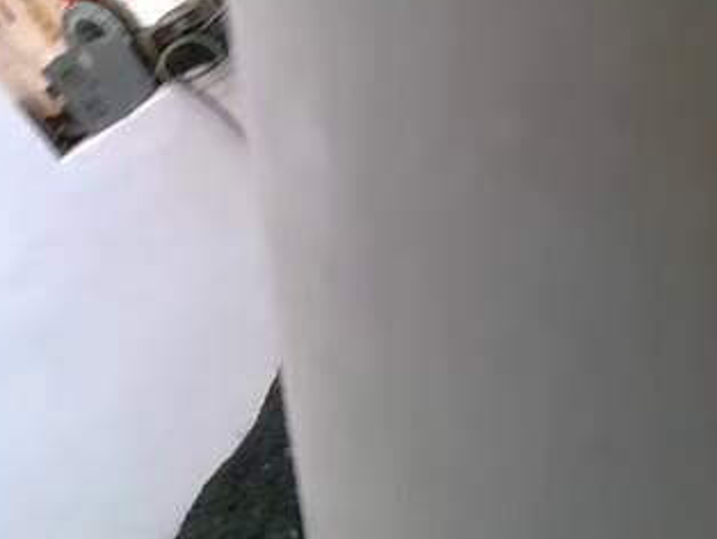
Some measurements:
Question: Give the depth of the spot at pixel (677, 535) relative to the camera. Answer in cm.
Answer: Roughly 5.8 cm

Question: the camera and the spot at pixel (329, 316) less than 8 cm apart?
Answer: Yes

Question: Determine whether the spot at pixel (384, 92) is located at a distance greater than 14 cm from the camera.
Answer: No

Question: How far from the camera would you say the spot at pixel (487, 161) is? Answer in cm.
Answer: Roughly 5.5 cm

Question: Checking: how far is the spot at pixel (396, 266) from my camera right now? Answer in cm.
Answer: Roughly 5.8 cm

